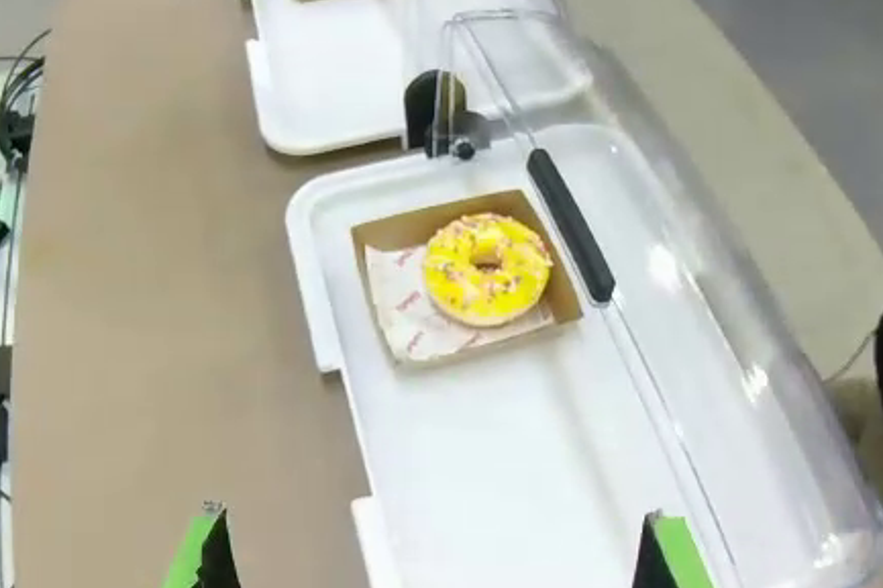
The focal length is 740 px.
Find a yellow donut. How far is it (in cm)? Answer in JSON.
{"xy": [486, 262], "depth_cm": 56.1}
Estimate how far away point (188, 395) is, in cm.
53.6
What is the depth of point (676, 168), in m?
0.429
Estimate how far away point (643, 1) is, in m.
2.204
